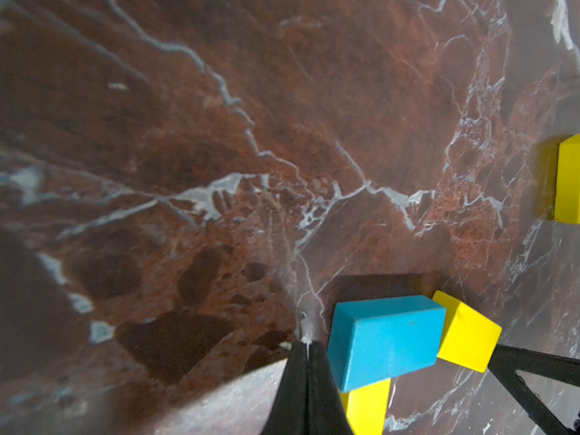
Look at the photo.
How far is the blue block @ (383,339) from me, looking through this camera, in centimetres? 10.0
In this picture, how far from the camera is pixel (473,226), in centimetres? 14.0
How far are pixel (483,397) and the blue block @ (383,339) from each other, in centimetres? 16.8
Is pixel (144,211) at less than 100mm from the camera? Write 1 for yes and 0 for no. 1
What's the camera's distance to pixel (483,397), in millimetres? 184
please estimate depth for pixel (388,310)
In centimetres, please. 10.4
